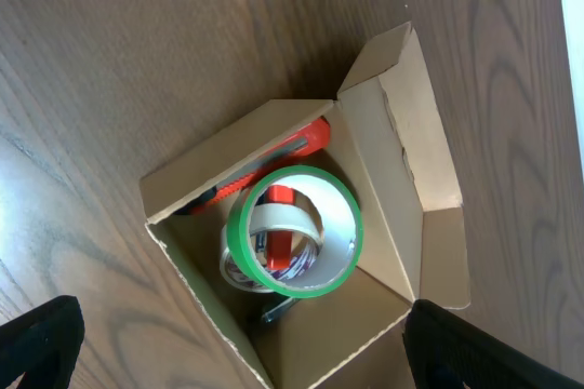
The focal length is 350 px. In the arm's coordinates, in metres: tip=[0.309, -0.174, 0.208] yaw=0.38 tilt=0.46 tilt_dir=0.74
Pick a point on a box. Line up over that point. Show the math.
Box: pixel (380, 172)
Where the gripper would land: (127, 163)
Error right in the picture ~ 0.176 m
Error up in the picture ~ -0.002 m
Picture right, in the arm's axes = (cos(yaw), sin(yaw)) = (cos(0.38), sin(0.38)) = (0.929, 0.371)
Picture up, in the arm's axes = (-sin(yaw), cos(yaw)) = (-0.371, 0.929)
Move = error right * picture right + error up * picture up = 0.176 * (0.929, 0.371) + (-0.002) * (-0.371, 0.929) = (0.164, 0.063) m
Target = tip + move = (0.309, -0.174) + (0.164, 0.063) = (0.473, -0.111) m
Distance to move = sqrt(0.164**2 + 0.063**2) = 0.176 m
Lined up before the move (within 0.02 m)? 0.176 >= 0.02, so no
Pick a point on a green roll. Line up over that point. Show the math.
Green roll: pixel (309, 179)
Where the gripper would land: (127, 163)
Error right in the picture ~ 0.111 m
Error up in the picture ~ -0.002 m
Picture right, in the arm's axes = (cos(yaw), sin(yaw)) = (cos(0.38), sin(0.38)) = (0.929, 0.371)
Picture up, in the arm's axes = (-sin(yaw), cos(yaw)) = (-0.371, 0.929)
Move = error right * picture right + error up * picture up = 0.111 * (0.929, 0.371) + (-0.002) * (-0.371, 0.929) = (0.104, 0.039) m
Target = tip + move = (0.309, -0.174) + (0.104, 0.039) = (0.413, -0.135) m
Distance to move = sqrt(0.104**2 + 0.039**2) = 0.111 m
Lined up before the move (within 0.02 m)? 0.111 >= 0.02, so no
